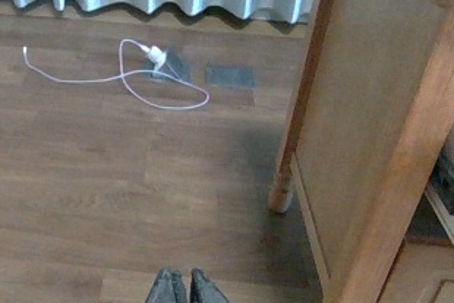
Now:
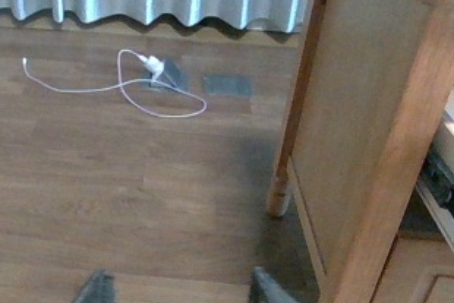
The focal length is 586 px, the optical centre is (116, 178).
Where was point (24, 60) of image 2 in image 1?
[24, 49]
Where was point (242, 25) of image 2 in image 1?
[245, 15]
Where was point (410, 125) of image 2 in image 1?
[421, 129]
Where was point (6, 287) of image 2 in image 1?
[5, 283]
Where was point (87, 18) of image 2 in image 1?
[88, 6]
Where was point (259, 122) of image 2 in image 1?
[262, 115]
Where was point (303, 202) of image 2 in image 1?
[307, 200]
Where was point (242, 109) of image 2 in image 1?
[245, 101]
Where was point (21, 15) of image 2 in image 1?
[21, 2]
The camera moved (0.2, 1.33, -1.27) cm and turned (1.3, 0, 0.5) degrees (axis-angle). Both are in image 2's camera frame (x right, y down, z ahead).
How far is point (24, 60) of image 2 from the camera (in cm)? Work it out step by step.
In image 1: (24, 49)
Lens distortion: small
Without the rotation = (24, 49) rotated by (-1.3, 0, -0.5) degrees = (23, 64)
Disparity in y = 64 - 60 = 4 px, too small to triangulate
Depth ~ 149.7 cm
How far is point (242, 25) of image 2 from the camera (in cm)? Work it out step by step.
In image 1: (245, 15)
Lens distortion: small
Without the rotation = (245, 15) rotated by (-1.3, 0, -0.5) degrees = (243, 28)
Disparity in y = 28 - 25 = 3 px, too small to triangulate
Depth ~ 164.7 cm
